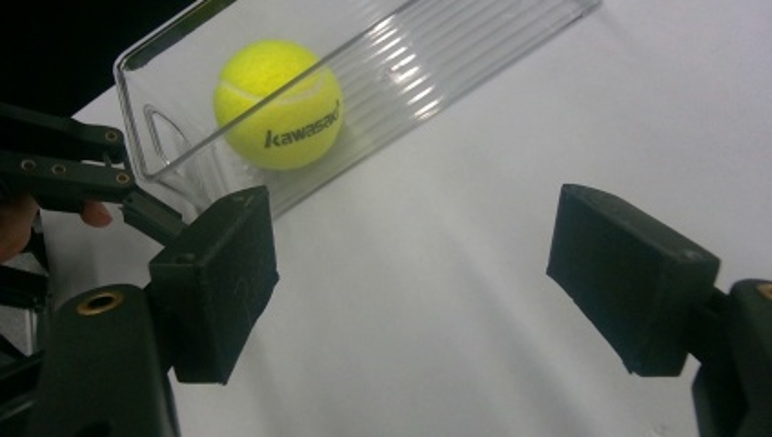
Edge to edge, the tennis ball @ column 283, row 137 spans 0.06 m.
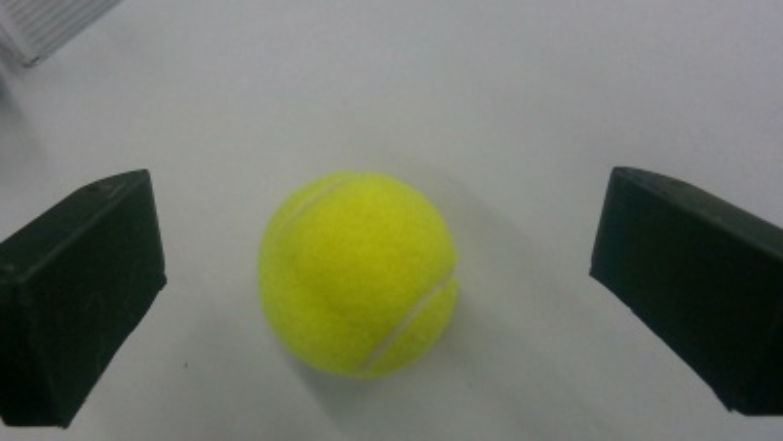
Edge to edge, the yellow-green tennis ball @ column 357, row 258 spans 0.06 m.
